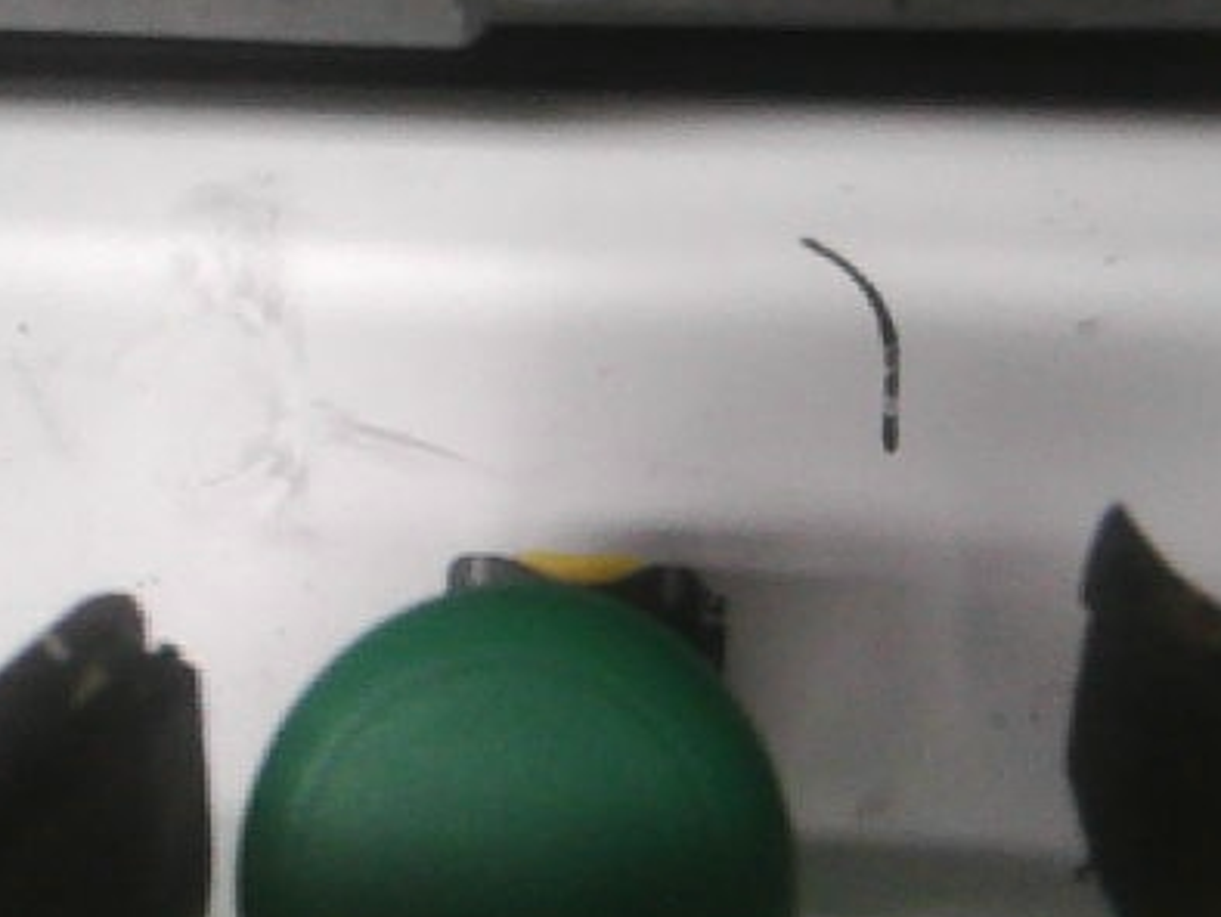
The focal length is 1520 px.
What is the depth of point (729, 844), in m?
0.10
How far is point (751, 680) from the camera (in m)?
0.18
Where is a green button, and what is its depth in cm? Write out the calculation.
Position in the image: (522, 841)
Endpoints: (246, 820), (785, 820)
Size in pixels = 785 - 246 = 539 px
Actual size ~ 3.7 cm
Depth = focal length * actual size / size in pixels = 1520 * 3.7 / 539 = 10.4 cm
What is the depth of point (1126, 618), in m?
0.10
